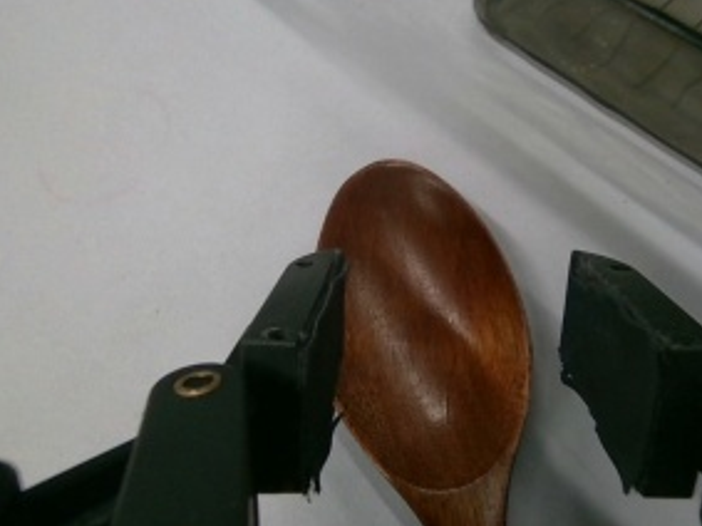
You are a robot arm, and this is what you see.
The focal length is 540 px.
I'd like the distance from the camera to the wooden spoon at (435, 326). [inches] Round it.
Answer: 3in
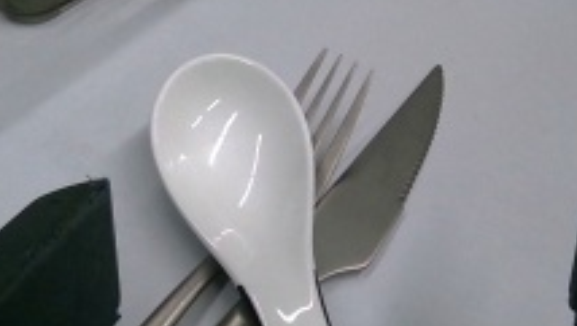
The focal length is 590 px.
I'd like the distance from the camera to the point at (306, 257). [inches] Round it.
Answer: 6in
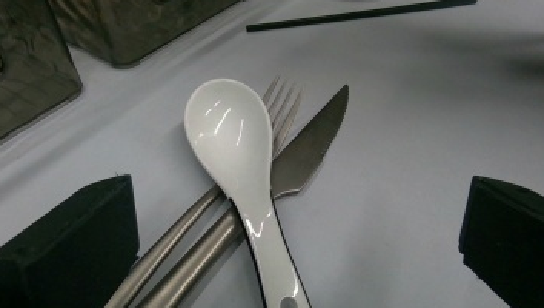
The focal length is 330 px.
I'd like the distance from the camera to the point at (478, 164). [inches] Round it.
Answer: 7in
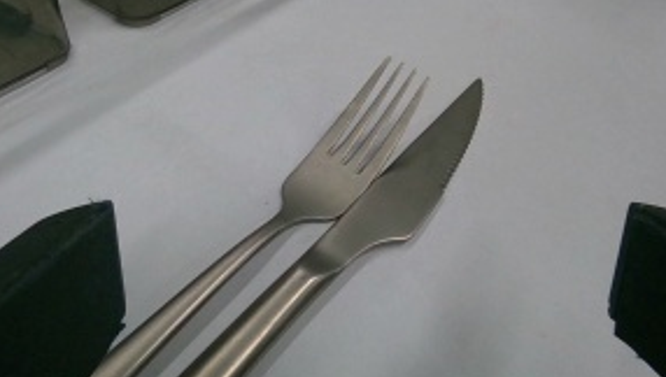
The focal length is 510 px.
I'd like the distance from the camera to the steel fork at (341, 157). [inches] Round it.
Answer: 7in
